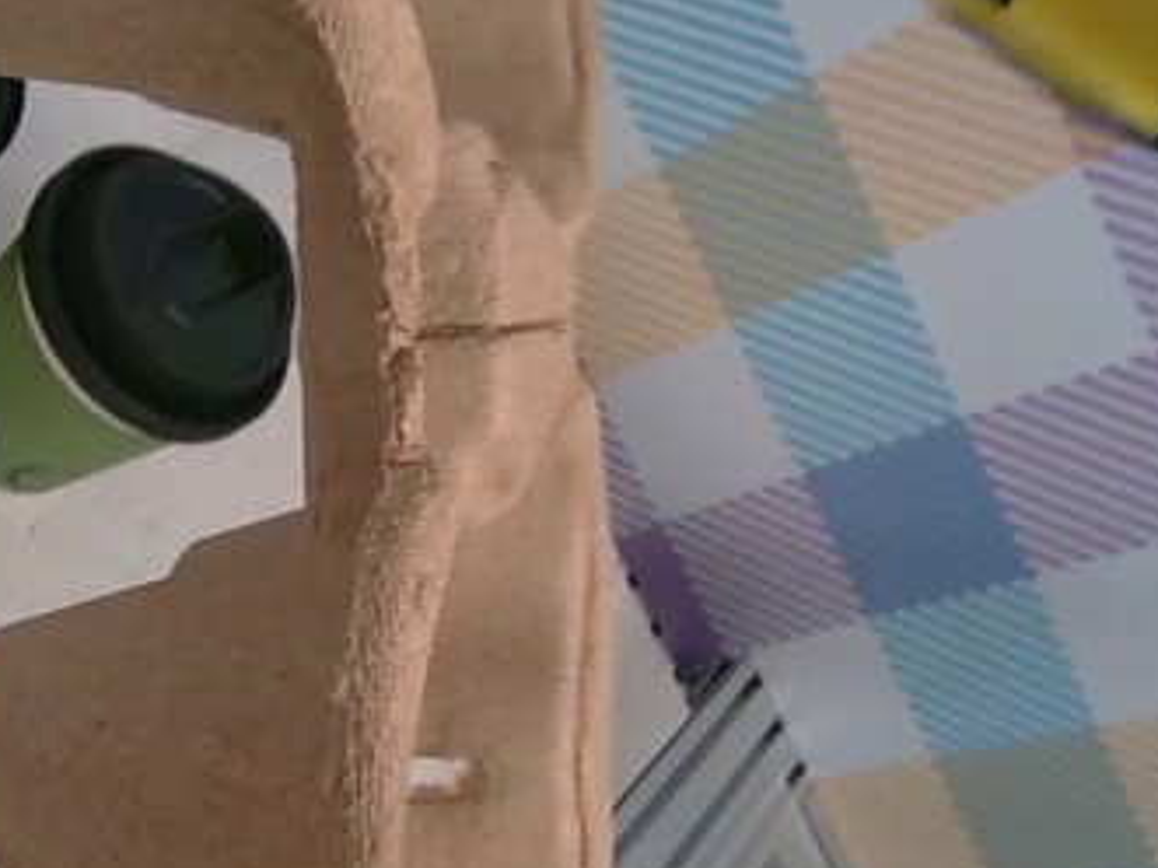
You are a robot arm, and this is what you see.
1. Moving the black lid at (162,278) the least distance sideways to touch a side border, which border, left or right, would it touch?
(1) left
(2) right
(1)
2. After a pan to centre the black lid at (162,278) that goes twice as far as needed, on which side of centre does the black lid at (162,278) end up, left or right?
(1) left
(2) right
(2)
